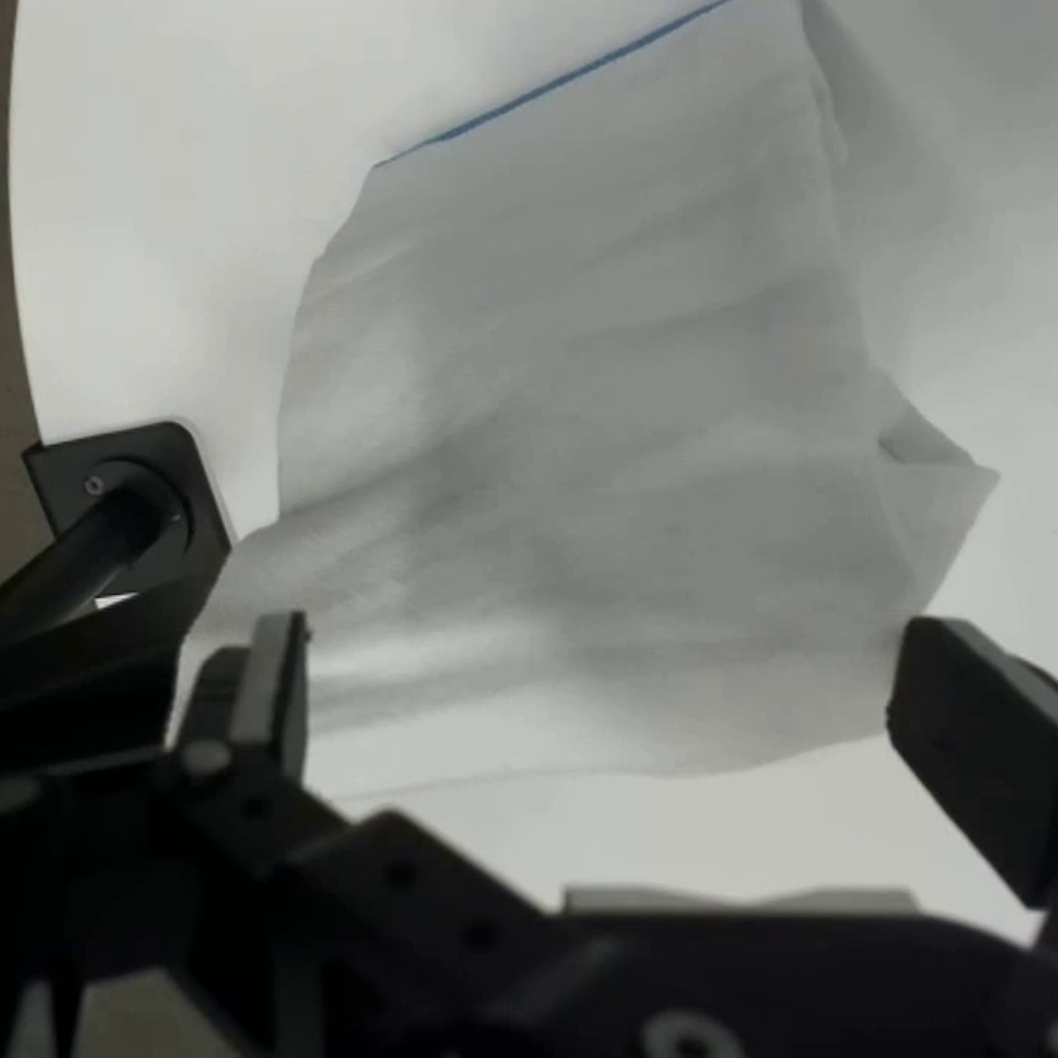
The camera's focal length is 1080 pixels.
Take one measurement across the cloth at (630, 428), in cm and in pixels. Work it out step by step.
Real size ≈ 14.4 cm
Edge pixels: (210, 599), (864, 334)
Size in the image = √((864 − 210)² + (599 − 334)²) = 706 px
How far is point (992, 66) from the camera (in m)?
0.332
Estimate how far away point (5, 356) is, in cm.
135.3
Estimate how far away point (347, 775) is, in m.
0.209
